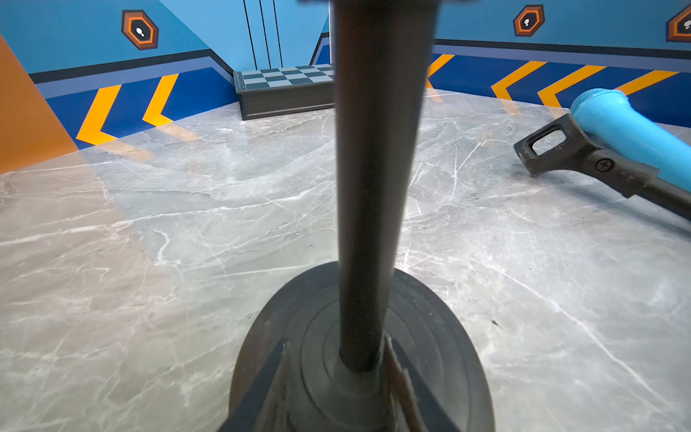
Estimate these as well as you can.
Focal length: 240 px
The picture puts point (281,262) at a depth of 7 in.
Measured point to point, point (105,77) and point (256,50) are 10 in apart.
Measured point to point, point (593,347) and point (136,181) are 15 in apart.
Looking at point (519,389) and point (105,77), what sits nearer the lens is point (519,389).
In the real scene, point (281,262) and point (519,389) are separated by 6 in, point to point.
Of point (68,111) and point (136,181), the one sitting further away is point (68,111).
The distance between the camera and point (593,347) comes out to 5 in.
